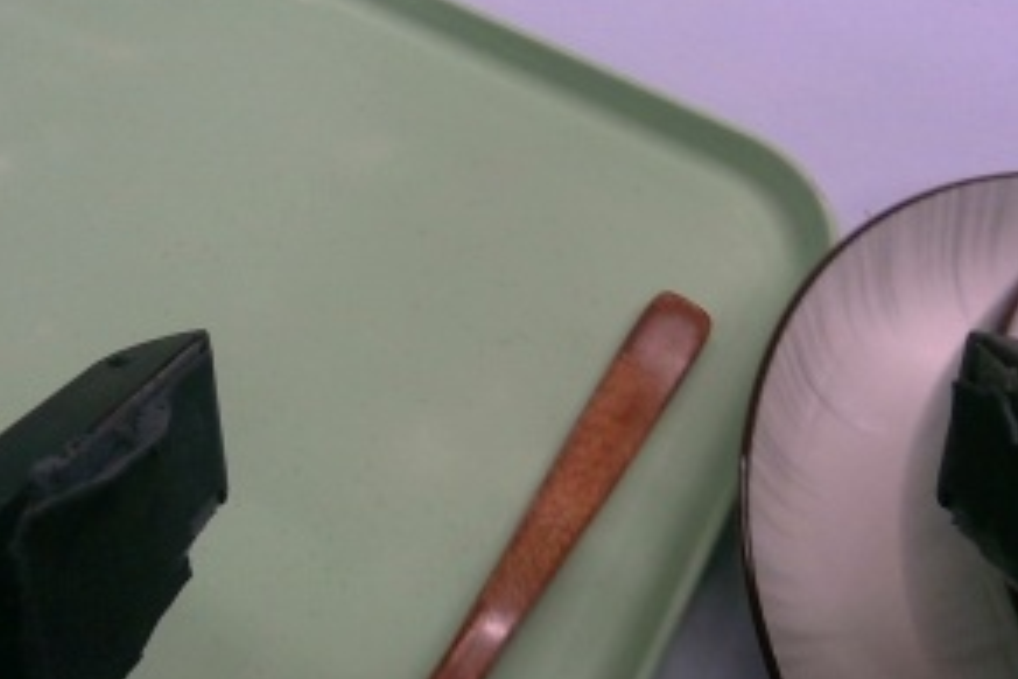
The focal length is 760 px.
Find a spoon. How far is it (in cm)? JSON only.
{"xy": [645, 372], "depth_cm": 17.3}
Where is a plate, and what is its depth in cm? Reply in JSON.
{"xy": [904, 656], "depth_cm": 14.4}
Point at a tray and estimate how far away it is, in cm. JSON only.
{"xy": [141, 131], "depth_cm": 21.0}
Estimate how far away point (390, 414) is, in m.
0.172
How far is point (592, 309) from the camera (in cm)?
18.6
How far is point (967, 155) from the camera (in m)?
0.219
